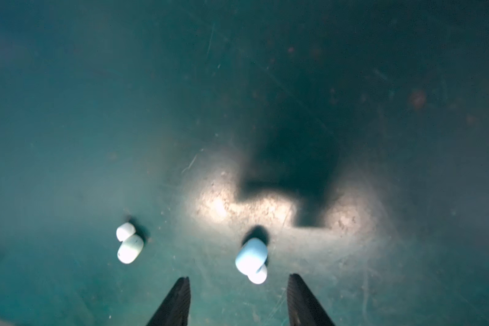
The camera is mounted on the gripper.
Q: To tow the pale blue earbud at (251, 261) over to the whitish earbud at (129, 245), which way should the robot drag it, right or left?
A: left
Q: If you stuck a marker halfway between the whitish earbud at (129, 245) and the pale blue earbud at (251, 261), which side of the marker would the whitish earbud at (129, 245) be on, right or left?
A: left
